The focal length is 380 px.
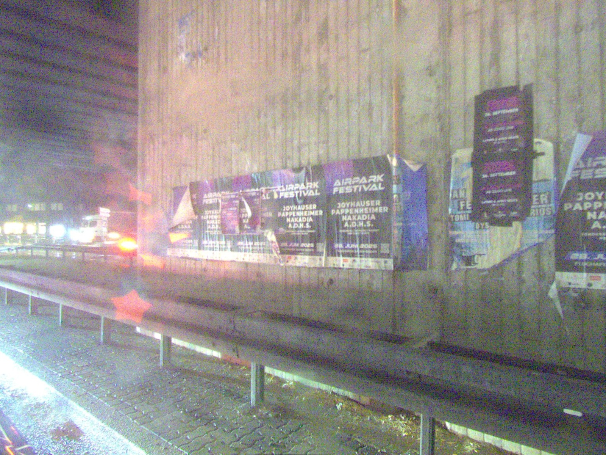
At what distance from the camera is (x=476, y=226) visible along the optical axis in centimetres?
247

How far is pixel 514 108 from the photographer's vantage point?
2316mm

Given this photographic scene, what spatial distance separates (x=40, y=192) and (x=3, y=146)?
49680mm

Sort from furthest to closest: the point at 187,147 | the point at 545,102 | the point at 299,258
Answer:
the point at 187,147 → the point at 299,258 → the point at 545,102

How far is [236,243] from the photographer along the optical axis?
3.88 meters

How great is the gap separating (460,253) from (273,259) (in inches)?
64.5

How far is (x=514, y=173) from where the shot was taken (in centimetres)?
230

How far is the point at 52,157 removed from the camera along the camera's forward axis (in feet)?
57.4

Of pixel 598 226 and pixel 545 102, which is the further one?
pixel 545 102

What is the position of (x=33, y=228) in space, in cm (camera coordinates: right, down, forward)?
(-4119, 6, 5664)

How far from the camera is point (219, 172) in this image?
13.1 ft

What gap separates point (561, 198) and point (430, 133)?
35.0 inches

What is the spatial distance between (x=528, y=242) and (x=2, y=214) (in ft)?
243

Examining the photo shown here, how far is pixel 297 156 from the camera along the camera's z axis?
335 centimetres

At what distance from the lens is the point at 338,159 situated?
10.0 ft

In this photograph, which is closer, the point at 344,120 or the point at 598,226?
the point at 598,226

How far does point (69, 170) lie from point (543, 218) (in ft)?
77.0

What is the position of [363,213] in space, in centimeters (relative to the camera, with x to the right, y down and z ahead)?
(46, -11, 293)

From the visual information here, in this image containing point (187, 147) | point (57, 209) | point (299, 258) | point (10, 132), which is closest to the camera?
point (299, 258)

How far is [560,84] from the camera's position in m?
2.19

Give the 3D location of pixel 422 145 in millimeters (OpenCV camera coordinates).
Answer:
(846, -564, 2694)

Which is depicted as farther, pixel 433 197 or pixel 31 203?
pixel 31 203

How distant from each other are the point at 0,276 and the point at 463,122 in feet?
23.8
